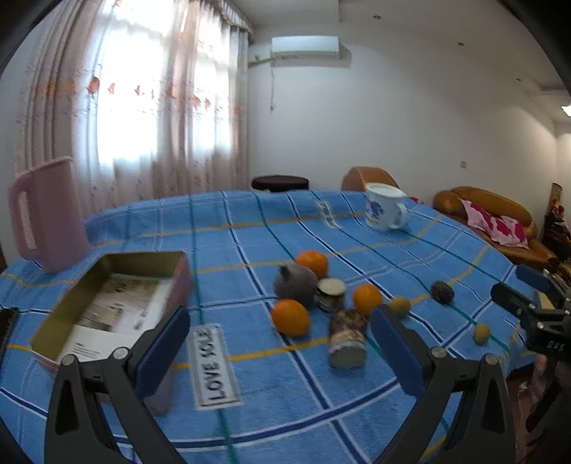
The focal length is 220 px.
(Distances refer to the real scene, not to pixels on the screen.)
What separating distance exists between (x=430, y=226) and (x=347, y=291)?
330mm

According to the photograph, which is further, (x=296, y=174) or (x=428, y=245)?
(x=296, y=174)

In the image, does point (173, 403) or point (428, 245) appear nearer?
point (173, 403)

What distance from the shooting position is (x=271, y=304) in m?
0.250

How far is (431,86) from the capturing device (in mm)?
1691

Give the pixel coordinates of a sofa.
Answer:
(504,204)

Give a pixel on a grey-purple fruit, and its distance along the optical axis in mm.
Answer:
(295,284), 233 mm

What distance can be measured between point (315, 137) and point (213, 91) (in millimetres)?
1294

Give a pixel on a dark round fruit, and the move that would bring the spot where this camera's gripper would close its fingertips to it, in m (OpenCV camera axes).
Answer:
[443,292], offset (0.227, 0.032, 0.104)

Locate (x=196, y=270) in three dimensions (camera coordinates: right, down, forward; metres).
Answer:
(-0.125, 0.039, 0.311)

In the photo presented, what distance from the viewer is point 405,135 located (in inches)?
81.37

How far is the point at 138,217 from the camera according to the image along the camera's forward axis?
419 mm

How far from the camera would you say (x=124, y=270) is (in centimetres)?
26.7

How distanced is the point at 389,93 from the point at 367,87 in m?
0.278

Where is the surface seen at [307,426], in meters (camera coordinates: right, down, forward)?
(0.020, 0.134, 0.118)

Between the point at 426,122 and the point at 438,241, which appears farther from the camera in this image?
the point at 426,122

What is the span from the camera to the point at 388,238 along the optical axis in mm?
447

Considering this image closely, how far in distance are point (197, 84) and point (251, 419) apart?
2006 mm

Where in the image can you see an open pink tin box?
(107,303)

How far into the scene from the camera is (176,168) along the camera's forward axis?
136.1 centimetres

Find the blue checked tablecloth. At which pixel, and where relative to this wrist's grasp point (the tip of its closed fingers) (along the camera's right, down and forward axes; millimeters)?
[250,228], offset (-61, -67, 325)

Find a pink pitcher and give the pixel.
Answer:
(48, 214)

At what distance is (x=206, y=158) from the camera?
177.3 cm
